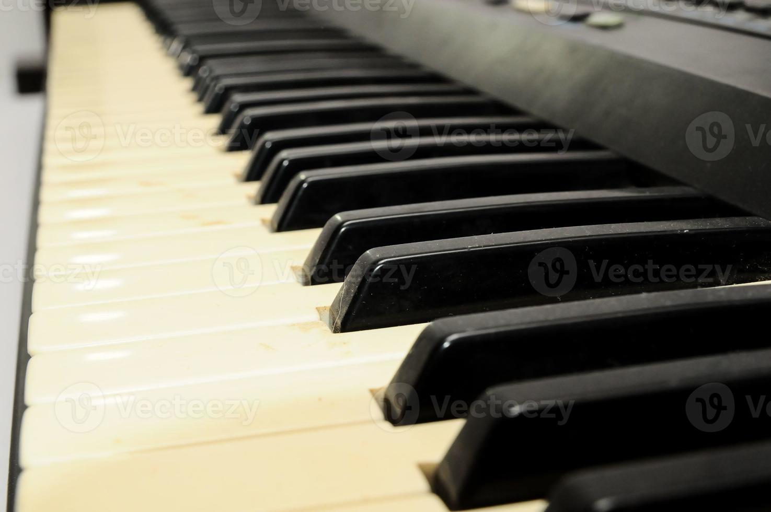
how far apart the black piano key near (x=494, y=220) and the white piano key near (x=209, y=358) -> Approx. 6.1 centimetres.
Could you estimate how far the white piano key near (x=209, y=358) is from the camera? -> Approx. 20.8 centimetres.
